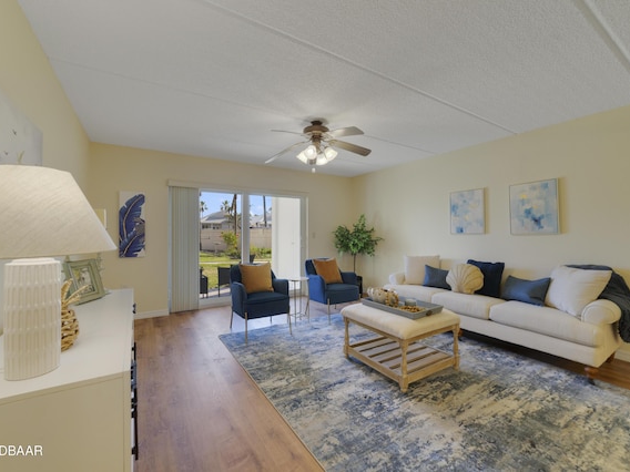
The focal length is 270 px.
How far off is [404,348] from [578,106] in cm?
300

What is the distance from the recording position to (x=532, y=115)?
3.04m

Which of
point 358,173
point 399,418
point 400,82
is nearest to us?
point 399,418

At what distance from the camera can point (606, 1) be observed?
156cm

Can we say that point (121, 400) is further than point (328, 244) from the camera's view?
No

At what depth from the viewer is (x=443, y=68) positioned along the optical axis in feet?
7.12

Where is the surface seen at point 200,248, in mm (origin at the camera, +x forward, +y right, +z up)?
(4635, -1959, -215)

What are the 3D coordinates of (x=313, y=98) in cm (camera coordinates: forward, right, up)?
(260, -2, 131)

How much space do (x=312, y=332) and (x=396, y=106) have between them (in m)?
2.80

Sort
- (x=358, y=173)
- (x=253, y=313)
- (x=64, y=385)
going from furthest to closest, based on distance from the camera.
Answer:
(x=358, y=173) > (x=253, y=313) > (x=64, y=385)

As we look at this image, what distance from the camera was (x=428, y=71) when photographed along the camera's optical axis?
7.26ft

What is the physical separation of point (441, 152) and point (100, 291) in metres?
4.72

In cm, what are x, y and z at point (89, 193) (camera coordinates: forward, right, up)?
(369, -309, 59)

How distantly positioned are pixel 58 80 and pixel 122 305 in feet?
6.43

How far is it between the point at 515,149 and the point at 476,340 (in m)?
2.51

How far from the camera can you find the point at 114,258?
3887mm

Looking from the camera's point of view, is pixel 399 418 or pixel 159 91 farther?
pixel 159 91

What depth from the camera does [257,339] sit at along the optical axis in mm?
3301

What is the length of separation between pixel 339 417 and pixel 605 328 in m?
2.41

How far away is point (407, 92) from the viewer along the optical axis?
8.33 ft

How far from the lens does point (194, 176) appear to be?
14.7 ft

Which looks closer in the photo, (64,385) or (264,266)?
(64,385)

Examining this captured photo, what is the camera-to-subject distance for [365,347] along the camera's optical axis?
2.93 metres
